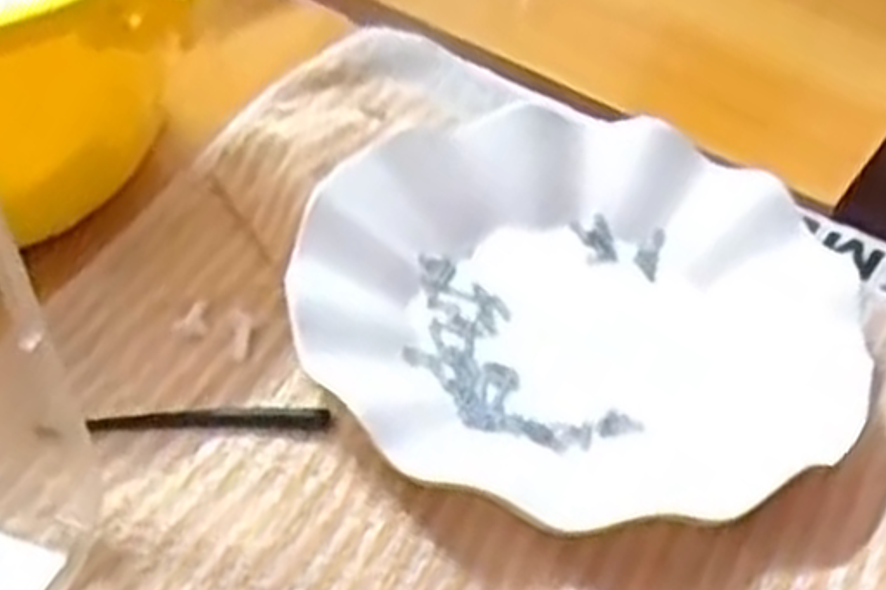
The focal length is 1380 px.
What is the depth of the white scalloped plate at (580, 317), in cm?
46.3
